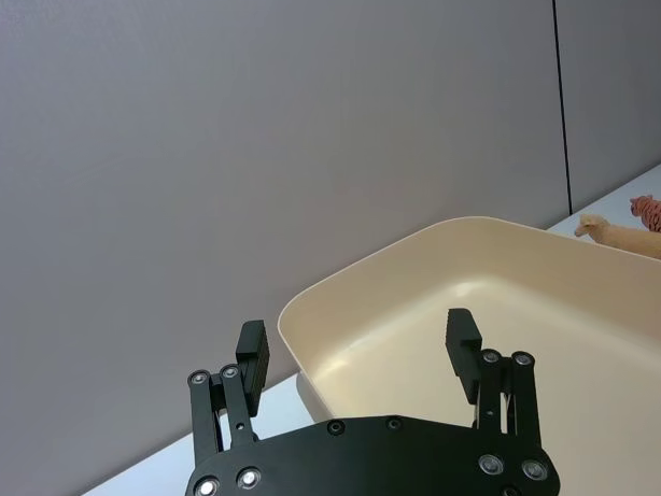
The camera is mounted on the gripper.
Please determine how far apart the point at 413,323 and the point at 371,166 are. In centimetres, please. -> 16.2 cm.
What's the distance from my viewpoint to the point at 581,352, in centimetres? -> 34.4 cm.
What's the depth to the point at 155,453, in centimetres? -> 38.9 cm.
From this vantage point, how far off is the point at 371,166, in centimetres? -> 41.5 cm.
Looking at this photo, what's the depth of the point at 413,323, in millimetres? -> 426 mm.
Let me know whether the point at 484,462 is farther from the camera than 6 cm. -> Yes.
